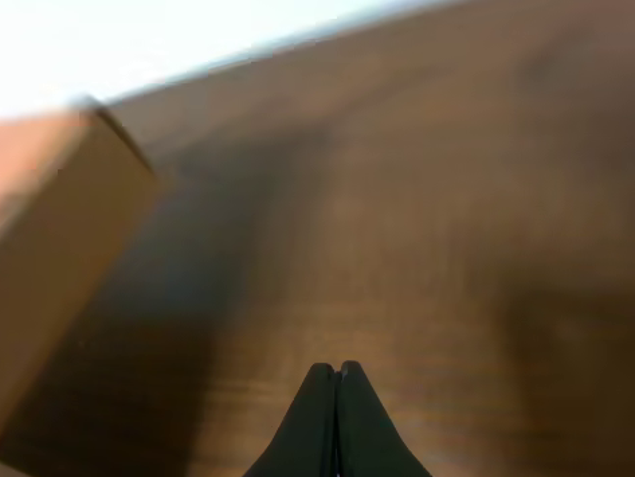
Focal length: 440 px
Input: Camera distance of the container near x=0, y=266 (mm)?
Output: 137 millimeters
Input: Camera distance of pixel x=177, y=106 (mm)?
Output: 370 millimeters
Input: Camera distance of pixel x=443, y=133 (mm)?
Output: 230 millimeters
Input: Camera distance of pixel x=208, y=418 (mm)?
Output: 210 millimeters
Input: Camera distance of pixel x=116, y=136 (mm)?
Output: 164 millimeters
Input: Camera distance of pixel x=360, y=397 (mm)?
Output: 77 millimeters
